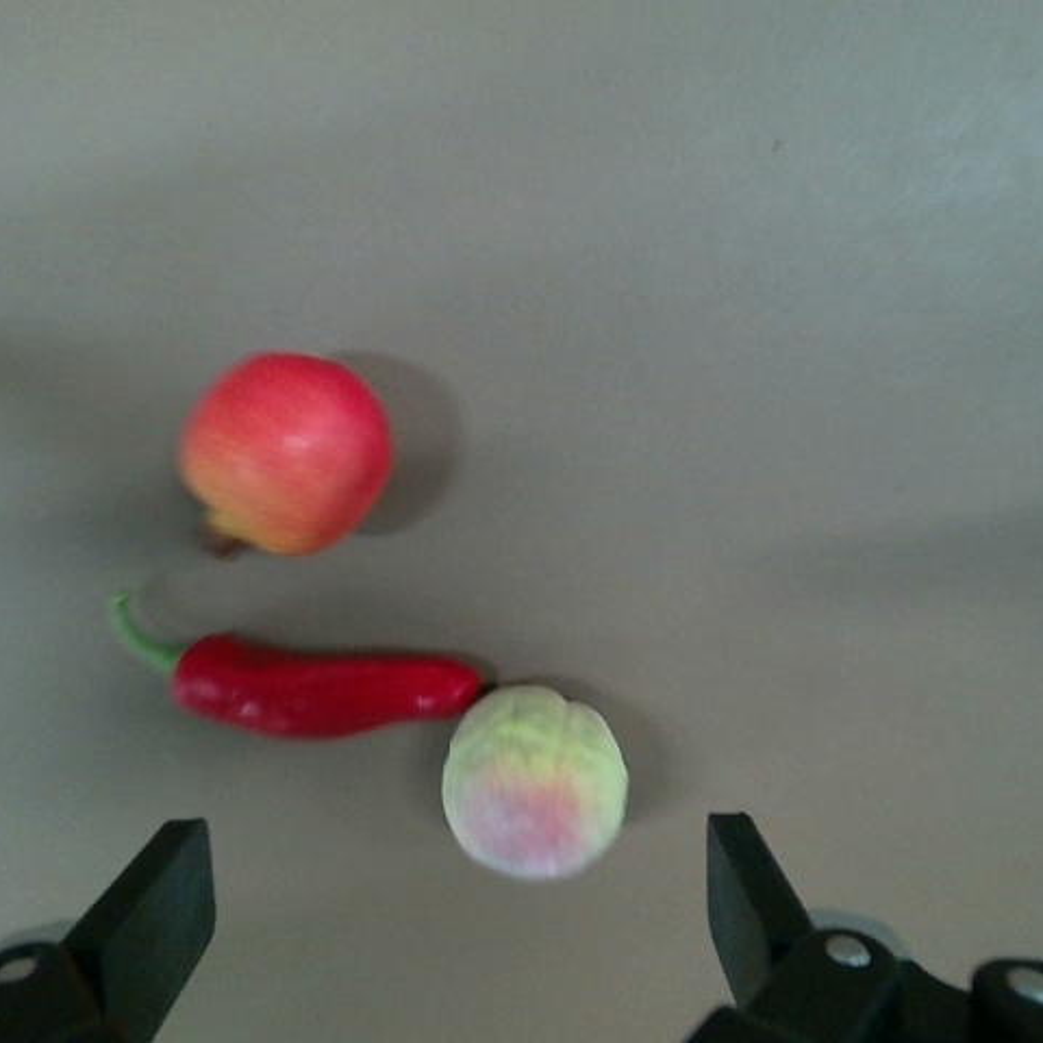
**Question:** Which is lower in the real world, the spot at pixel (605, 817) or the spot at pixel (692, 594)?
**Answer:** spot at pixel (692, 594)

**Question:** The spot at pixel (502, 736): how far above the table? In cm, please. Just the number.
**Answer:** 4.8

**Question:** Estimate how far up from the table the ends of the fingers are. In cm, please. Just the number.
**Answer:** 20.7

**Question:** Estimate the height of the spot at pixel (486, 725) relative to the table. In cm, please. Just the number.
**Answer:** 4.1

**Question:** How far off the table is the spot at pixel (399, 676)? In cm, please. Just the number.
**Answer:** 2.5

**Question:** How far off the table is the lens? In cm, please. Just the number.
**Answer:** 35.0

